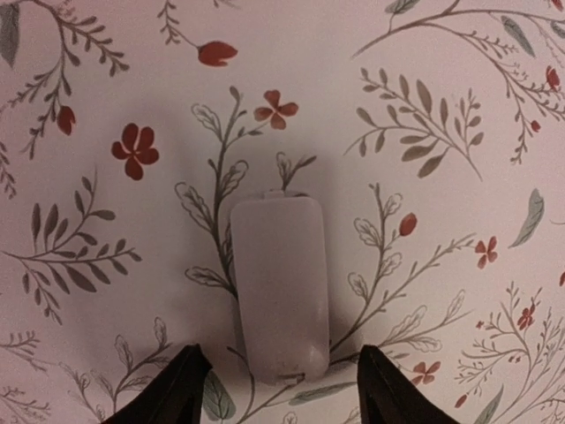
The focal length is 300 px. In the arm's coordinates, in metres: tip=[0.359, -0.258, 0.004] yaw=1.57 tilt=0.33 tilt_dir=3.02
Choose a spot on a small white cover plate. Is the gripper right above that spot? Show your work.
Small white cover plate: pixel (280, 286)
Where the gripper would land: (280, 361)
Offset right in the picture ≈ 0.000 m
Offset up in the picture ≈ 0.028 m
Picture right, in the arm's axes = (cos(yaw), sin(yaw)) = (cos(1.57), sin(1.57)) = (0.001, 1.000)
Picture up, in the arm's axes = (-sin(yaw), cos(yaw)) = (-1.000, 0.001)
Move = offset right × picture right + offset up × picture up = 0.000 × (0.001, 1.000) + 0.028 × (-1.000, 0.001) = (-0.028, 0.000) m
Goal = tip + move = (0.359, -0.258) + (-0.028, 0.000) = (0.331, -0.258) m
Distance to move = √((-0.028)² + 0.000²) = 0.028 m
Lined up (within 0.02 m)? 0.028 ≥ 0.02, so no
